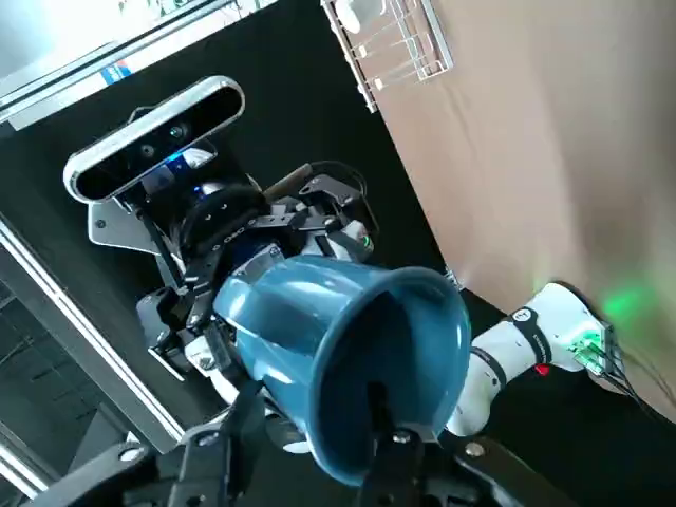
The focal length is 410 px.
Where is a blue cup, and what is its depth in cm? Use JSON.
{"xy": [330, 327], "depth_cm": 11.8}
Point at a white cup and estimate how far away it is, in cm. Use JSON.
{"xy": [355, 21], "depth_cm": 101.7}
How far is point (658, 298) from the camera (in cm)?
65.7
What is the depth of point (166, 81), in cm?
119.1
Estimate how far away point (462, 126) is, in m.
0.922
